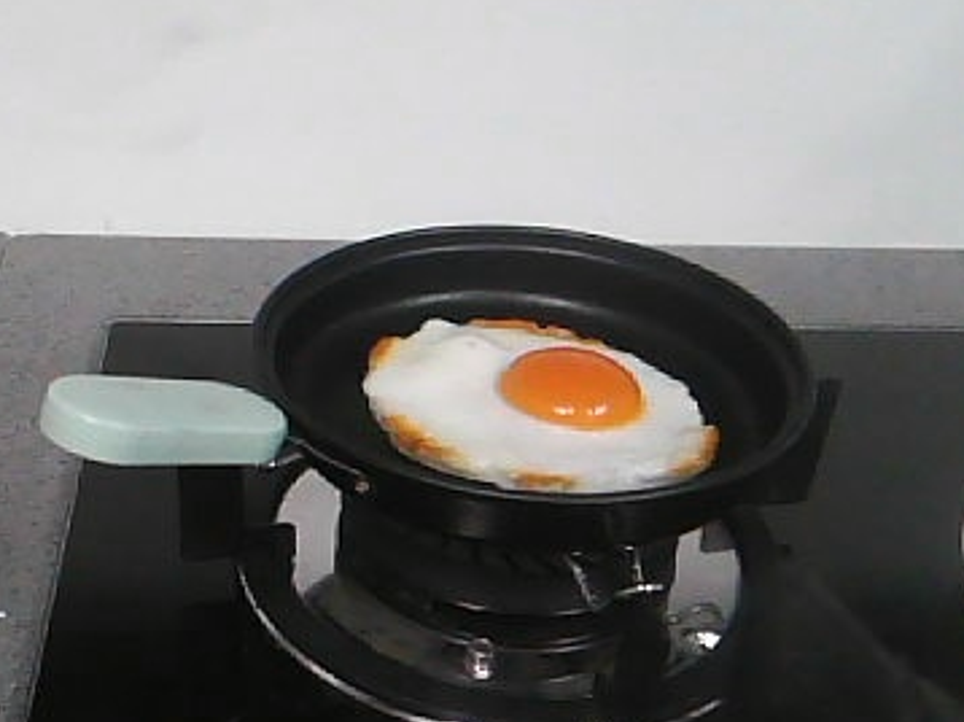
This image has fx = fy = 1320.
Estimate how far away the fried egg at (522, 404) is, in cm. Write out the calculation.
True size ≈ 10.0 cm
Opposite edges: (366, 395), (702, 416)
Size in the image = √((702 - 366)² + (416 - 395)²) = 337 px
Depth = focal length · true size / size in the image = 1320 · 10.0 / 337 = 39.2 cm
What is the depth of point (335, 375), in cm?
42.5
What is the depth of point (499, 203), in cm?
67.5
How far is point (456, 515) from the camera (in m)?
0.340
